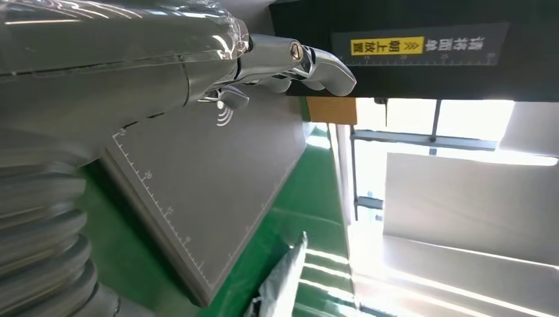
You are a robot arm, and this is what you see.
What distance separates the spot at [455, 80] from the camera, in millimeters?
337 millimeters
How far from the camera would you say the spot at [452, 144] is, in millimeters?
2497 millimeters
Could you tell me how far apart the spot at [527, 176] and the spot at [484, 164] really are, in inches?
12.1 inches
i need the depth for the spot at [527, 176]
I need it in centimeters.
231.3 centimeters
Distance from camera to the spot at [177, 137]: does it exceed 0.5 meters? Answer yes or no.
No
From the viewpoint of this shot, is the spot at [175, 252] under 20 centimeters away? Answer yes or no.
No
